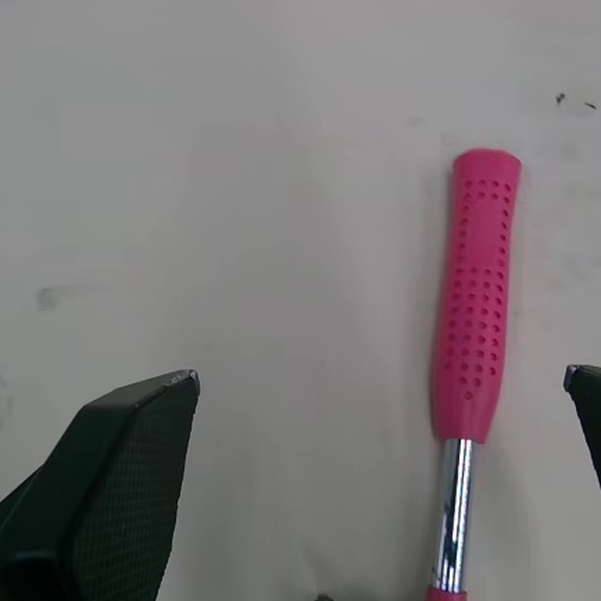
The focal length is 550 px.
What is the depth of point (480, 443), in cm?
16.2
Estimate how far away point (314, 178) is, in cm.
20.1
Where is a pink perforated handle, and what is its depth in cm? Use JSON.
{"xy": [471, 340], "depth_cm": 16.3}
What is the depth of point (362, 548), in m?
0.16
